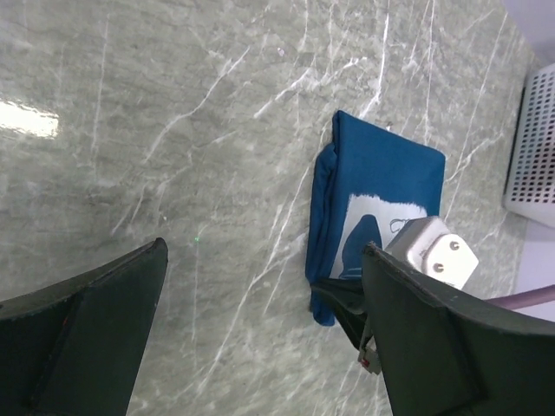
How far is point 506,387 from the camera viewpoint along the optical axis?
0.058 metres

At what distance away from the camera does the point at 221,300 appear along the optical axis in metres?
0.298

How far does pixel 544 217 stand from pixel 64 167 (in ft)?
2.474

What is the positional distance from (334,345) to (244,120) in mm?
278

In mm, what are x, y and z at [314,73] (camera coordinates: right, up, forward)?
(38, 135, 333)

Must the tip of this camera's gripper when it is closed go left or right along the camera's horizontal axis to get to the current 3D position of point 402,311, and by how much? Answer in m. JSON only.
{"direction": "right", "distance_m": 0.044}

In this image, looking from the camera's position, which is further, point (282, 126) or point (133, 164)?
point (282, 126)

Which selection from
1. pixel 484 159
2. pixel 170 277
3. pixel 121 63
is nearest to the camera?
pixel 121 63

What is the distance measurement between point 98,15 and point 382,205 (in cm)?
31.9

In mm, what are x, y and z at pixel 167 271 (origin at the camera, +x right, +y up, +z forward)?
(-85, -48, 265)

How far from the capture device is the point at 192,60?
0.256 m

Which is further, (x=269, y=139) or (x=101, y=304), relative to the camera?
(x=269, y=139)

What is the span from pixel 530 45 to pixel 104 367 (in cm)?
87.8

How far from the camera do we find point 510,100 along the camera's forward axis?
2.095ft

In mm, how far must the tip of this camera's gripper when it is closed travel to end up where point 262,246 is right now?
170

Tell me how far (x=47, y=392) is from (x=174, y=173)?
198 millimetres

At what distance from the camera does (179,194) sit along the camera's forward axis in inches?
10.35

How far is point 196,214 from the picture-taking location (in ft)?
0.898

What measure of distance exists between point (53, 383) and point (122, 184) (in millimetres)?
180

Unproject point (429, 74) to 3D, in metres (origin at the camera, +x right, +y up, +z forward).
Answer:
(0.209, 0.184, 0.458)

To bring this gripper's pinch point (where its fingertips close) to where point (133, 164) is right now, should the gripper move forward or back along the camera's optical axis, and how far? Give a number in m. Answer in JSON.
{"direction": "forward", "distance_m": 0.091}

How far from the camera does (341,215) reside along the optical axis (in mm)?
349

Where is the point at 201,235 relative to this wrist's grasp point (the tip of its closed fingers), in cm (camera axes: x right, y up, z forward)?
(-5.5, -0.3, 12.9)

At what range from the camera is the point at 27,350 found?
68 millimetres

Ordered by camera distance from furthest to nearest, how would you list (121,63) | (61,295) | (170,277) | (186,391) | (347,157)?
(347,157), (186,391), (170,277), (121,63), (61,295)

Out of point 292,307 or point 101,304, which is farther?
point 292,307

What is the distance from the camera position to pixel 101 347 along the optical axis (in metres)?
0.096
